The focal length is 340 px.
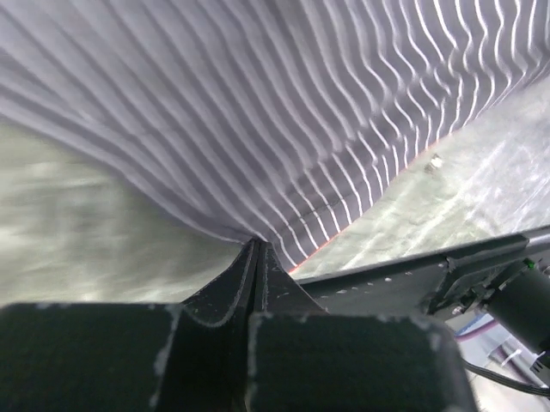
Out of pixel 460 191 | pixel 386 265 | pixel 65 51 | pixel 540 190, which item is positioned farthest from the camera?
pixel 540 190

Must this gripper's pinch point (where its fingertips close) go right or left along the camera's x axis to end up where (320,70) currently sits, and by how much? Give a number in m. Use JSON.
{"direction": "right", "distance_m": 0.022}

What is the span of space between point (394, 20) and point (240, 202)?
8.7 cm

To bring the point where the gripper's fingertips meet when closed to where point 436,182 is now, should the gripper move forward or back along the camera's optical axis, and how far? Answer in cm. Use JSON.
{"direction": "forward", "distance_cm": 4.2}

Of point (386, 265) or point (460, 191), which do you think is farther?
point (386, 265)

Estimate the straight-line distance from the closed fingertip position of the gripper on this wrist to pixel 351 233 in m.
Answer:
0.059

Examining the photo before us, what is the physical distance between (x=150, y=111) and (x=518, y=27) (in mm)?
156

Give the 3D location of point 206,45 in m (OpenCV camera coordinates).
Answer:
(-0.019, -0.047, 0.096)

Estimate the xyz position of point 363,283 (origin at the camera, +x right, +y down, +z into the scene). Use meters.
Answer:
(0.059, 0.050, 0.223)

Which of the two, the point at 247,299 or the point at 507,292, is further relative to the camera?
the point at 507,292

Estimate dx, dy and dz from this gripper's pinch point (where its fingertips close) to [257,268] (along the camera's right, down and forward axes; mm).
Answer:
(1, 1, -42)

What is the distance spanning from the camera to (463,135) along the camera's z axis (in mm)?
177

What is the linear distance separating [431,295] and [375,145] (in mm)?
195

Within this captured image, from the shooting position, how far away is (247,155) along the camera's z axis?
12.4cm

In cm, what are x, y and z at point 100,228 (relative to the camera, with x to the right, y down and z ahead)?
(-6.0, 0.7, 11.6)

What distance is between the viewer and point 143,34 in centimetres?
8.8

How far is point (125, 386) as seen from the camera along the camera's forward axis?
2.9 centimetres

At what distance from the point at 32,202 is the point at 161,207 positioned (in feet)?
0.127

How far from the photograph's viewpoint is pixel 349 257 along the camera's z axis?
0.650 ft

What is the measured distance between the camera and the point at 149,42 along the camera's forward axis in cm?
8.9

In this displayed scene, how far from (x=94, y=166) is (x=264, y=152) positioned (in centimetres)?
5.7

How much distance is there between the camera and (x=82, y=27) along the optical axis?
8.1cm

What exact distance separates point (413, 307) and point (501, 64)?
20.0 centimetres

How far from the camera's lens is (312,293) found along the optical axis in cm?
20.3

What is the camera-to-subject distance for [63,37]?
81mm

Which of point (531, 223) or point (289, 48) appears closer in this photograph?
point (289, 48)

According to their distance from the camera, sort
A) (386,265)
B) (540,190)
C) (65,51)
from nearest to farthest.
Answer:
(65,51) → (386,265) → (540,190)
